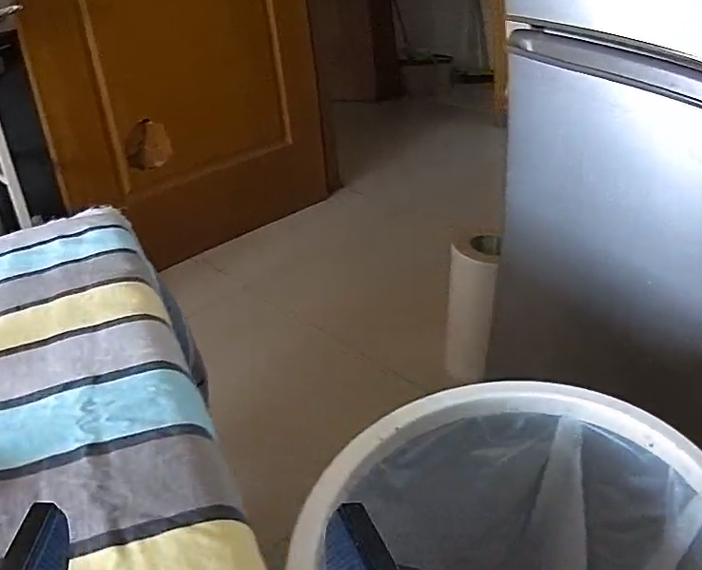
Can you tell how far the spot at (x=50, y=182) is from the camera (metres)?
The z-distance from the camera to the spot at (x=50, y=182) is 1.185 metres.
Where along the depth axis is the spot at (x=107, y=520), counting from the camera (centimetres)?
The z-distance from the camera to the spot at (x=107, y=520) is 19.8 centimetres.
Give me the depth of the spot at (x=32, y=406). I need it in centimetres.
The distance from the camera to the spot at (x=32, y=406) is 25.3 centimetres.
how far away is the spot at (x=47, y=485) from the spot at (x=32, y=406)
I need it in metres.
The vector from the spot at (x=32, y=406) to the spot at (x=47, y=485) has a length of 0.056 metres.
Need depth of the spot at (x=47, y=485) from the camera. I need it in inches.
Seen from the camera, the spot at (x=47, y=485) lies at a depth of 8.3 inches.
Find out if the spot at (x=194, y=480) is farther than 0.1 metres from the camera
Yes.
